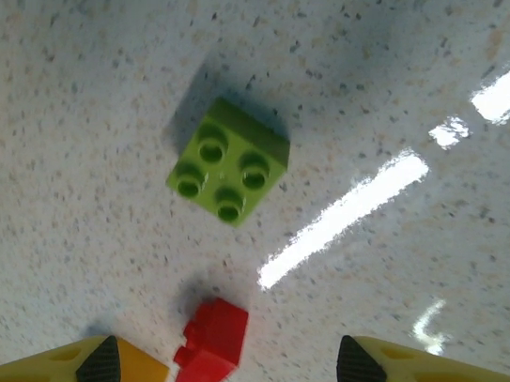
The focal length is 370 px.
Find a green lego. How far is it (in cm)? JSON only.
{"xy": [233, 160], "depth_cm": 11.9}
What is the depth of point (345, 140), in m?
0.128
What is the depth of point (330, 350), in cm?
19.1
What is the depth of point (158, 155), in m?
0.146
